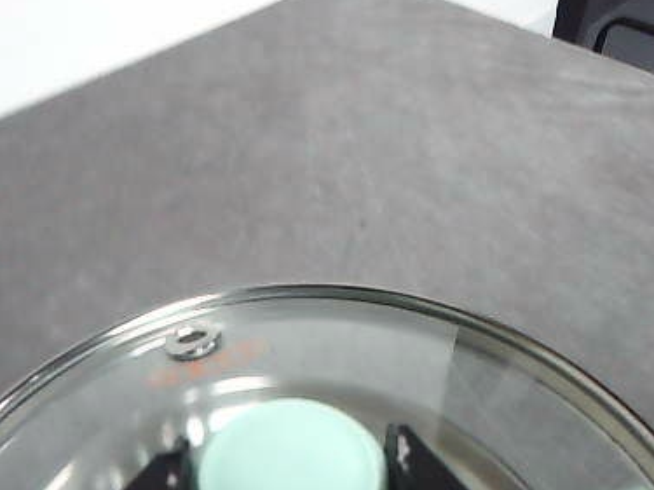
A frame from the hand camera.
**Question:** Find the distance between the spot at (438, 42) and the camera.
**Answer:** Approximately 77.4 centimeters.

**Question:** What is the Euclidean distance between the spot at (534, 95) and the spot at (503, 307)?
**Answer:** Approximately 28.0 centimeters.

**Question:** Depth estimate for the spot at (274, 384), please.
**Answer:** Approximately 18.1 centimeters.

